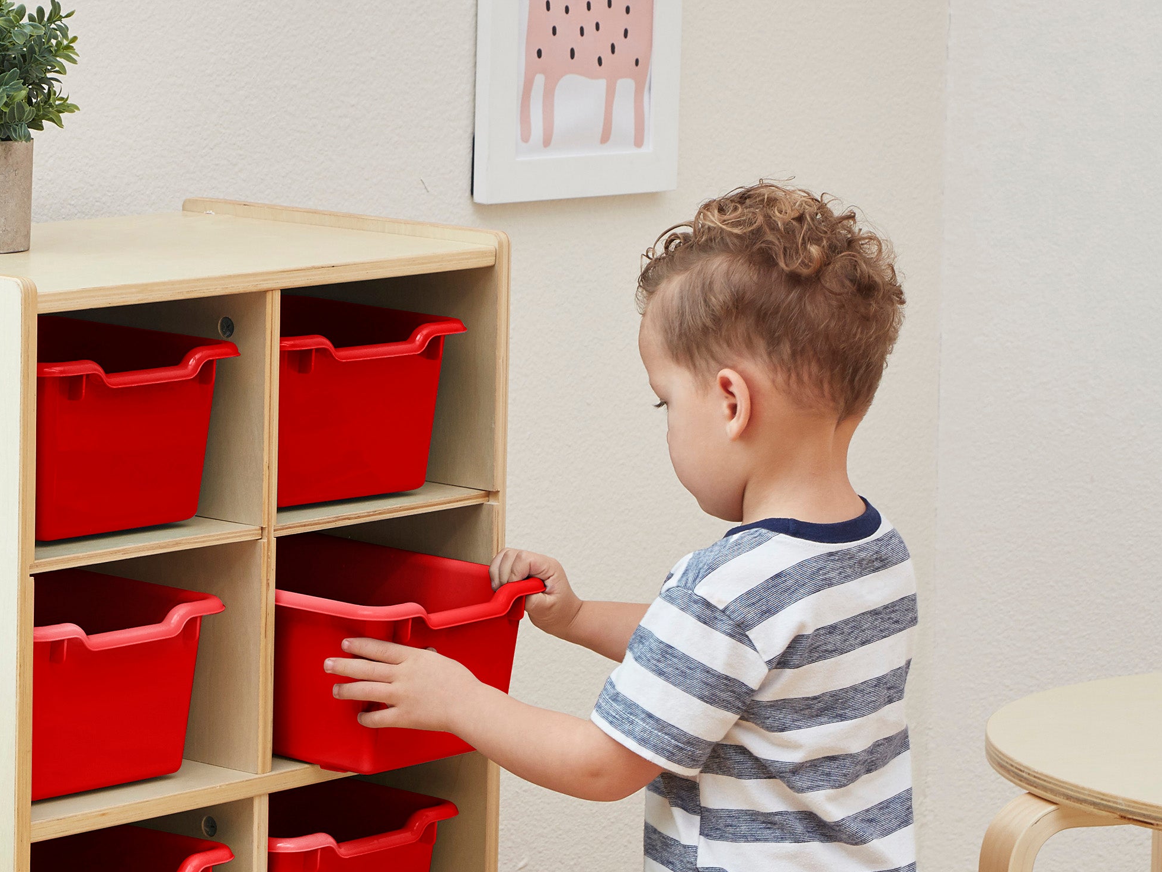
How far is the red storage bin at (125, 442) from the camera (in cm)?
239.6
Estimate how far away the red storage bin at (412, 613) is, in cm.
257.4
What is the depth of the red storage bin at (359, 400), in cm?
258.0
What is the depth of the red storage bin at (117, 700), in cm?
243.2
